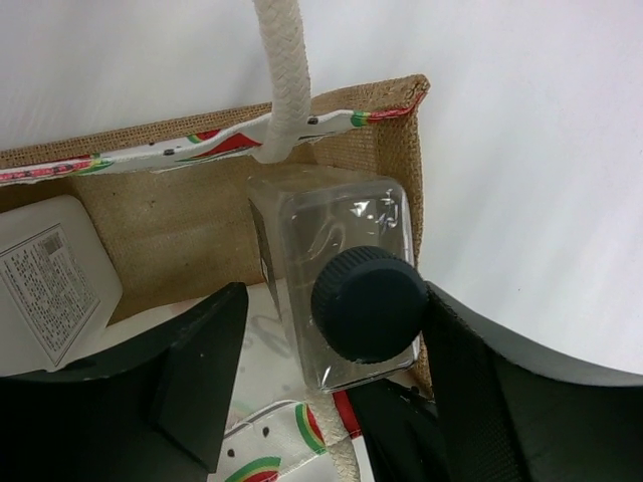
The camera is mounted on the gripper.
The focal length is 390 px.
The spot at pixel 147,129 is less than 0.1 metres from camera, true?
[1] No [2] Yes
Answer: 1
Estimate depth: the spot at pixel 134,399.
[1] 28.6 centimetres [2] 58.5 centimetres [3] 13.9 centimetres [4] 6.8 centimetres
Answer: 4
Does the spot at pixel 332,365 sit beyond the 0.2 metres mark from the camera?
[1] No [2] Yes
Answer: 1
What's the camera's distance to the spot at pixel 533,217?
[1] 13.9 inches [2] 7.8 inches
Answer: 1
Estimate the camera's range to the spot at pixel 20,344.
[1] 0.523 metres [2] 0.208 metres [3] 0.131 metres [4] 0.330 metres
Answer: 3
